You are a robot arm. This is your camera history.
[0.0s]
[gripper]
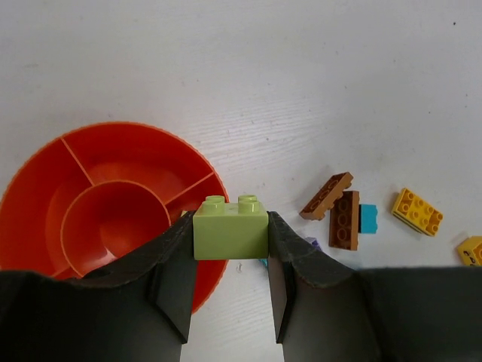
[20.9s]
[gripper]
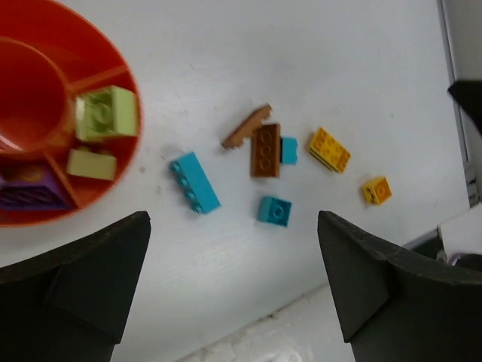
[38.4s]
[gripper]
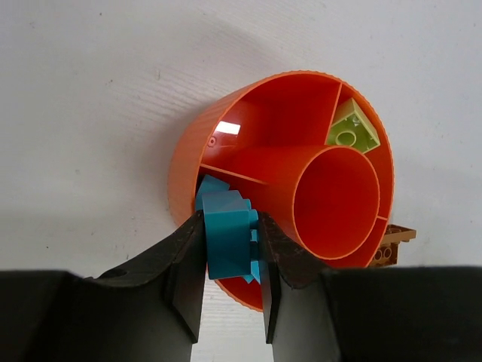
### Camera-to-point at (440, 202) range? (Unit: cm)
39.6

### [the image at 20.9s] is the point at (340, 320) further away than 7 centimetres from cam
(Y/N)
Y

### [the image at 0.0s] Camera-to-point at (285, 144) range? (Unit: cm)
33.3

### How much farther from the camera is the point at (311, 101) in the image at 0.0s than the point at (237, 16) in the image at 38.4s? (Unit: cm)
10.1

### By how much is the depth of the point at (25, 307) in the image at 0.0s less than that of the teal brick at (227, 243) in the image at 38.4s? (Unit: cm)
9.2

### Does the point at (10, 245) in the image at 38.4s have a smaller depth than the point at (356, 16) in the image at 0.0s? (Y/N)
Y

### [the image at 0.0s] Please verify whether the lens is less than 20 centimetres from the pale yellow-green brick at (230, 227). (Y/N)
Y

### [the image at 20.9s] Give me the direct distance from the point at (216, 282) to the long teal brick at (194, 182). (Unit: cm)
12.2

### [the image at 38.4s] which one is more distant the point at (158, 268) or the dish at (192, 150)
dish at (192, 150)

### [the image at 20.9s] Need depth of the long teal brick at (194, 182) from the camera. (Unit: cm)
29.3

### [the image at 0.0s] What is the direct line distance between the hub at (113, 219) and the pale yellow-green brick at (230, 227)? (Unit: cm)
17.6

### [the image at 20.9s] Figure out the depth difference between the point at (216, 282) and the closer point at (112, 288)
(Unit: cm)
22.5

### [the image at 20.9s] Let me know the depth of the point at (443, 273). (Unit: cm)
6.9

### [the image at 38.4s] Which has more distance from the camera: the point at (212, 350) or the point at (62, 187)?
point at (212, 350)

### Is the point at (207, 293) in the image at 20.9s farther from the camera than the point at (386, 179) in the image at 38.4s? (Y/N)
Y

